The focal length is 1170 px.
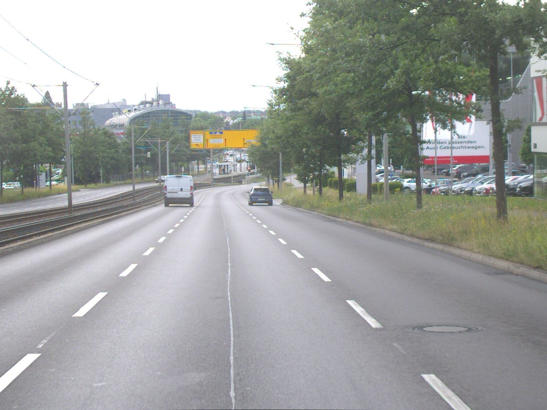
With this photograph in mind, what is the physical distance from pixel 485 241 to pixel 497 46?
4.80m

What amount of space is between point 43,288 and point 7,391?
8.51 metres

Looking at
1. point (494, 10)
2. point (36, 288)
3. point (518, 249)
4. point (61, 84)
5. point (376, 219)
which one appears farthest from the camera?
point (61, 84)

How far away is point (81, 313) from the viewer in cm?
1381

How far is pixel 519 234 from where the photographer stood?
2532 centimetres

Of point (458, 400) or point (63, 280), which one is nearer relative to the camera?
point (458, 400)

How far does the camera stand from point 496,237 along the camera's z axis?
24448mm

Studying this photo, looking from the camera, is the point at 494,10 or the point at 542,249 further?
the point at 494,10

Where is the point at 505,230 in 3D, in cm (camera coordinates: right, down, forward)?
(501, 55, 2541)

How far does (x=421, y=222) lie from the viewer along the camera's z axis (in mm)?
33692

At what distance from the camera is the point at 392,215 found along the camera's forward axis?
40353mm

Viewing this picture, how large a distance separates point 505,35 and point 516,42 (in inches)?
27.1

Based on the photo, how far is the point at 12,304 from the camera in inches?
587

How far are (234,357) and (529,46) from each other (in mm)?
19010

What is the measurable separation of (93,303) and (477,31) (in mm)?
13535

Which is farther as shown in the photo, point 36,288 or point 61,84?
point 61,84

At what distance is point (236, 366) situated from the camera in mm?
9687

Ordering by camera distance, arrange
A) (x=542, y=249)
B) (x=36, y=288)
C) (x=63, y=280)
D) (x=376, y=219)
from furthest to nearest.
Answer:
(x=376, y=219) > (x=542, y=249) > (x=63, y=280) > (x=36, y=288)

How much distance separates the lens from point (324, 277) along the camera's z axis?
19354 mm

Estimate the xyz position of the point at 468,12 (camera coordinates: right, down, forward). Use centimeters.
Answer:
(438, -429, 2636)

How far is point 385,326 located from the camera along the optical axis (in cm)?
1258

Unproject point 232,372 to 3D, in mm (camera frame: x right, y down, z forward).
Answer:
(-336, 1360, 9561)

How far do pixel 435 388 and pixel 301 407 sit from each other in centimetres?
127
